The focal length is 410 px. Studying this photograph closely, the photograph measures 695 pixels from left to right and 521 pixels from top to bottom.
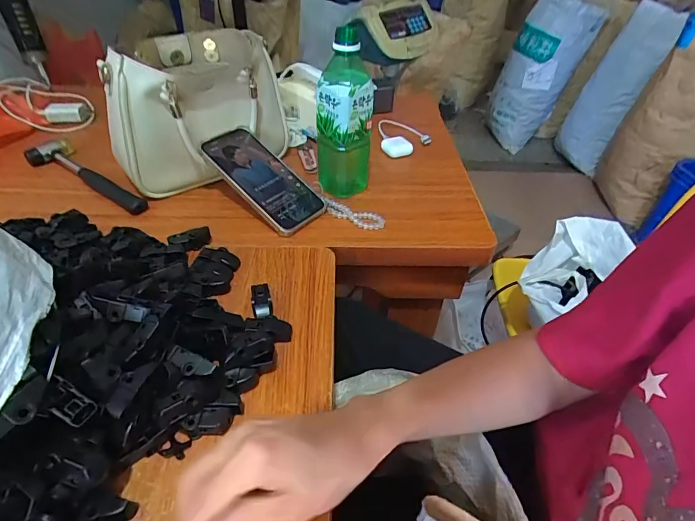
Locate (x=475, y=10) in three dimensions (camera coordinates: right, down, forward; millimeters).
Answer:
(568, -1109, 1814)

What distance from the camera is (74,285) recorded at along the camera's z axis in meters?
0.34

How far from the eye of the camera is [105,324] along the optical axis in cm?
33.3

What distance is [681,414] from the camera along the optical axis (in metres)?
0.21

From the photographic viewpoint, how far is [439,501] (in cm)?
31.4

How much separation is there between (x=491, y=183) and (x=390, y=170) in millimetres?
1124

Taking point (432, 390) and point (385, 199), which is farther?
point (385, 199)

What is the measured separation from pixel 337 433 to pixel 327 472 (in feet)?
0.07

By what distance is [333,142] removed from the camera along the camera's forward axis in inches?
20.07

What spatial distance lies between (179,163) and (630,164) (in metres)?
1.42

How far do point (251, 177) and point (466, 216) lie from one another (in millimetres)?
285

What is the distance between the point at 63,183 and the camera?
57.1 cm

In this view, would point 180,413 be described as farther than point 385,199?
No

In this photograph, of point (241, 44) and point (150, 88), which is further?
point (241, 44)

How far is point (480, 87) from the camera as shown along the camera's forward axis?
2.12 m

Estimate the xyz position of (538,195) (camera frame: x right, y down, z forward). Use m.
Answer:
(0.744, -0.251, 1.588)

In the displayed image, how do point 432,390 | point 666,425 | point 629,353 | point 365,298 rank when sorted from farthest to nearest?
1. point 365,298
2. point 432,390
3. point 629,353
4. point 666,425

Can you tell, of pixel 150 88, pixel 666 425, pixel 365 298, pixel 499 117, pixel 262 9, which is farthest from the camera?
pixel 499 117

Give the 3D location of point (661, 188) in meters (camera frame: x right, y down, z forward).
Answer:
(1.012, -0.231, 1.316)

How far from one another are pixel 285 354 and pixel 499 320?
2.446 ft

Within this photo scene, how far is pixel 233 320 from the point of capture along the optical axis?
1.218 feet

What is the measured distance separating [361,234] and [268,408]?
0.25 meters

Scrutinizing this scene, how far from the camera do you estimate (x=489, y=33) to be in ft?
6.32
